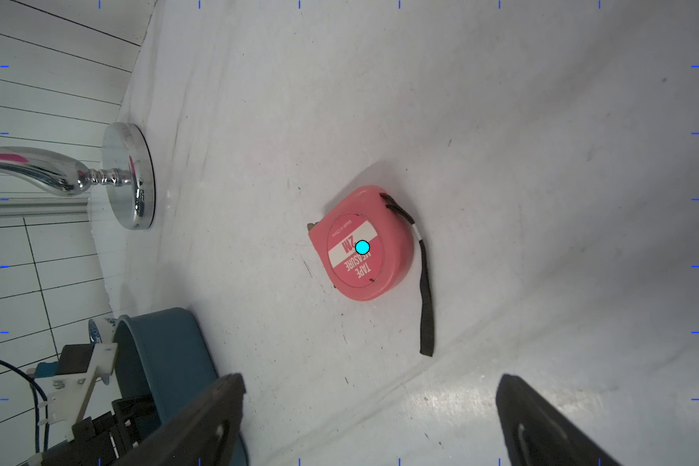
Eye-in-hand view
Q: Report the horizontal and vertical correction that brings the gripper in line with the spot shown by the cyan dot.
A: left 6 millimetres, then up 15 millimetres
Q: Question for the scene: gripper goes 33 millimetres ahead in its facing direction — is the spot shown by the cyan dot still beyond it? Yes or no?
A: yes
